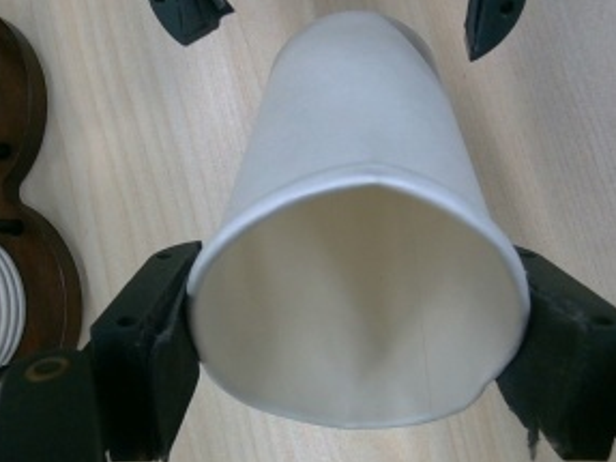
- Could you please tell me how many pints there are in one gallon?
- 8 pints
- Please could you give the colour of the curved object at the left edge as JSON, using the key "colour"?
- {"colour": "dark brown"}
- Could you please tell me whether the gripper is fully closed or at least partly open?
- At least partly open
- Okay, the surface at [84, 286] versus the cup near [353, 142]: which one's closer to the camera?
- The cup near [353, 142].
- I want to know how far the surface at [84, 286] is from the cup near [353, 142]. Use cm.
- 19.2 cm.
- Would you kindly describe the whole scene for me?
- A white paper cup sits between two dark gripper fingers, with its open end facing the camera. Below it is a pale surface with a wood grain, and two more dark pointed parts show at the top edge. On the left, a dark brown curved object with a round white ridged part is partly in view.
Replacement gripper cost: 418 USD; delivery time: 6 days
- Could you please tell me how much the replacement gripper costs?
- 418 USD
- Tell me if the surface at [177, 63] is beyond 30 cm from the camera.
- Nope.
